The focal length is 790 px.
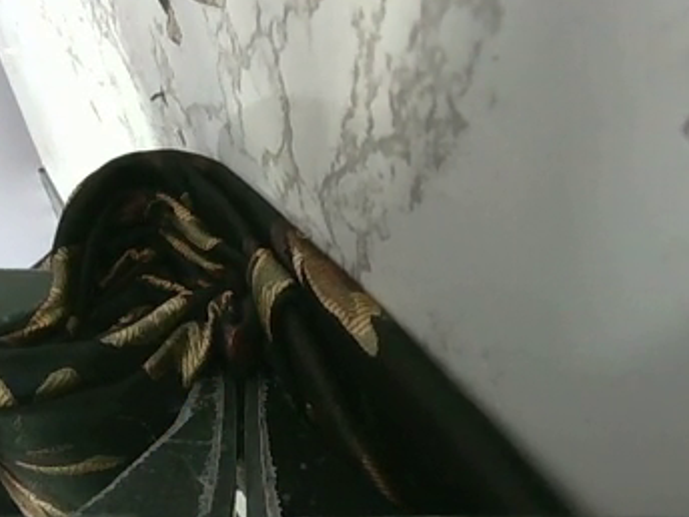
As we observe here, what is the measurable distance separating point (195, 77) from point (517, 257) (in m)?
0.08

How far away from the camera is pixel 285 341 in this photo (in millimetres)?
121

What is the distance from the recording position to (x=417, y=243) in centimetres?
8.6

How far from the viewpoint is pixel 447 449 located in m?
0.09

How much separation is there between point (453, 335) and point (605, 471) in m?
0.02

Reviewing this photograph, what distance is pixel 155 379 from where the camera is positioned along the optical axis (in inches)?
5.00

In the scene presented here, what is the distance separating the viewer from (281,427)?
10.4cm

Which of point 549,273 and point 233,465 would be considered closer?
point 549,273

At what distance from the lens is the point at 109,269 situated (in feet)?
0.50

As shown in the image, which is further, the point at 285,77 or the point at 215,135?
the point at 215,135

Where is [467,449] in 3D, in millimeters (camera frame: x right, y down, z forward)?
(13, 21, 88)

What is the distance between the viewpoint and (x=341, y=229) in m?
0.10

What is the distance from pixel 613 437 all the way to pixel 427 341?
0.03 metres

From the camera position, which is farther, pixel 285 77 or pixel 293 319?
pixel 293 319

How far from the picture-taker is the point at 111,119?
22.8 centimetres

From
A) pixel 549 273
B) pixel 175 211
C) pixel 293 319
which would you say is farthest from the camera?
pixel 175 211

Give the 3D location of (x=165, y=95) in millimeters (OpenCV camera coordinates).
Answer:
(-37, -34, 158)

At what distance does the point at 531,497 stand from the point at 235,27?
0.07 metres

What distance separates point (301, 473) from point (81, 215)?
85 mm

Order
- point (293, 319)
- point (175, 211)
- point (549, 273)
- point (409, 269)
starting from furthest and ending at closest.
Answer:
point (175, 211) > point (293, 319) > point (409, 269) > point (549, 273)

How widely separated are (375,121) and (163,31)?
0.07 meters

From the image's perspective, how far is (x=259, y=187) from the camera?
5.01 inches

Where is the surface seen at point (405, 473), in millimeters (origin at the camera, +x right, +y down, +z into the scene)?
(8, 28, 102)
